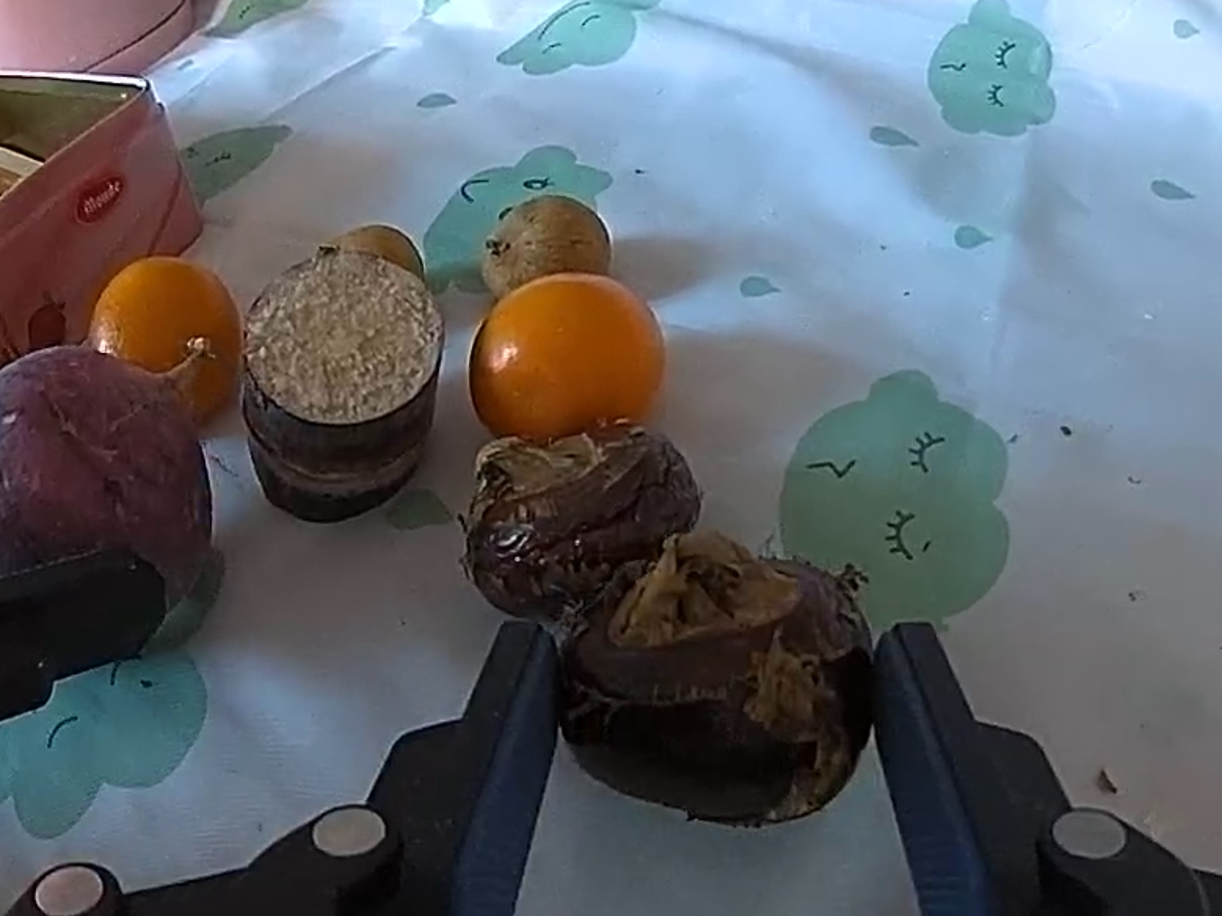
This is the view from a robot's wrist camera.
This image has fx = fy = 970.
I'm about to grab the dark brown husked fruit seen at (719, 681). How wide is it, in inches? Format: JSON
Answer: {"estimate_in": 1.5}
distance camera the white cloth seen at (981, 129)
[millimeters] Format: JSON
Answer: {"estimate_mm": 274}
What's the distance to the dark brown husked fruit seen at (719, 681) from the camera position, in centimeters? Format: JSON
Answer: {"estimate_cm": 10.9}
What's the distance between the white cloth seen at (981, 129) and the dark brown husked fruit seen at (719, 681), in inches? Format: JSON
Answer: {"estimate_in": 8.5}
